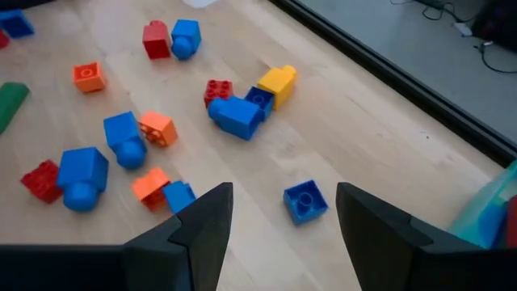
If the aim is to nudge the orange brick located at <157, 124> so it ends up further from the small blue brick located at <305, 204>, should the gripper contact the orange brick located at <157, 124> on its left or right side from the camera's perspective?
right
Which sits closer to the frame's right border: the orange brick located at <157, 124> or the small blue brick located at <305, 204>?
the small blue brick
